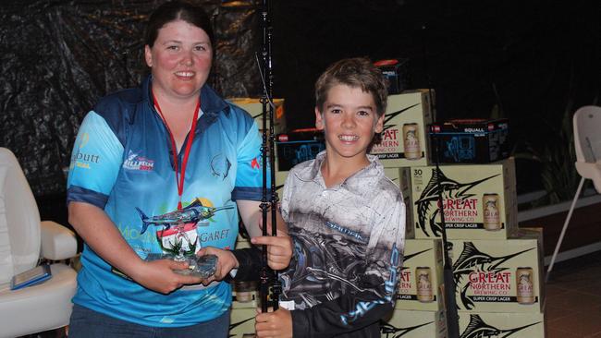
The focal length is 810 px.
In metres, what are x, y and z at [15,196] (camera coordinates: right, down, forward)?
(-1.17, 0.11, 3.32)

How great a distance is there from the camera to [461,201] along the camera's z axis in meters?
4.21

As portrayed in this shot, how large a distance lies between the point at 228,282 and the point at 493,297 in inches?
88.9

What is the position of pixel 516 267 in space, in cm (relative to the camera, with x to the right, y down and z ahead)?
(111, 51, 417)

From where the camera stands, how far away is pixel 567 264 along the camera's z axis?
20.9 ft

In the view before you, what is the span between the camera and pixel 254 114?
4.09 m

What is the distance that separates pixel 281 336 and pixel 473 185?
2358 millimetres

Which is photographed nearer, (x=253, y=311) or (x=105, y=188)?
(x=105, y=188)

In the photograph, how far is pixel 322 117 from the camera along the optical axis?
2.39 m

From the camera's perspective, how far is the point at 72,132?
4711 mm

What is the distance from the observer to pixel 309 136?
13.4 ft

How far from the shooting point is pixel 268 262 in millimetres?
2125

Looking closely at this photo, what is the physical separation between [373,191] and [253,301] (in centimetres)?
209

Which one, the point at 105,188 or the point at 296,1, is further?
the point at 296,1

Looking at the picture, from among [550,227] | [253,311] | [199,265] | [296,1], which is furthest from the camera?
[550,227]

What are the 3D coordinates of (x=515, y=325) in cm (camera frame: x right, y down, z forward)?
(110, 80, 414)

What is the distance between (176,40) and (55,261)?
178 cm

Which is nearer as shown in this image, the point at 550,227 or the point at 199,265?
the point at 199,265

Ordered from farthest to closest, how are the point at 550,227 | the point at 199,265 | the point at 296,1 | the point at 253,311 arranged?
the point at 550,227 → the point at 296,1 → the point at 253,311 → the point at 199,265

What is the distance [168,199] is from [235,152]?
0.86 ft

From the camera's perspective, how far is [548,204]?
6.95m

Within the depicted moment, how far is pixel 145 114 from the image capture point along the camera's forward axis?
2189mm

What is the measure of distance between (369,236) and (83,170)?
77 centimetres
